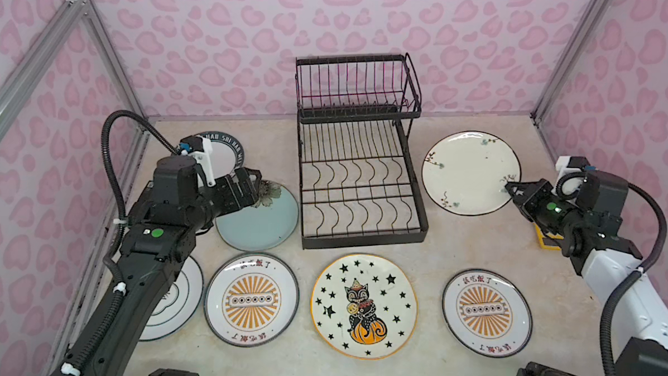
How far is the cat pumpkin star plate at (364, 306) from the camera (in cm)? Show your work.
Endpoints: (311, 297), (417, 315)
Real size: about 22.1 cm
Size in the image = sqrt((417 - 311)^2 + (315 - 297)^2) = 108 px
Focal length: about 420 px
Distance from the camera = focal length * real size / size in the image = 420 * 22.1 / 108 = 85.9 cm
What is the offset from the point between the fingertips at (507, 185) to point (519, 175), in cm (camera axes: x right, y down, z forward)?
2.2, -2.1, -0.3
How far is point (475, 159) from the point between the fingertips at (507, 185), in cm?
9.4
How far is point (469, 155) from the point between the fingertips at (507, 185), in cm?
11.0
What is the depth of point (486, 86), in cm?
119.3
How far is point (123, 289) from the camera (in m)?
0.48
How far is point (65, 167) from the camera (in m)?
0.93
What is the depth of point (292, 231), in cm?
96.7
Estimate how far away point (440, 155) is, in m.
0.93
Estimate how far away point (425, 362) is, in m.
0.81
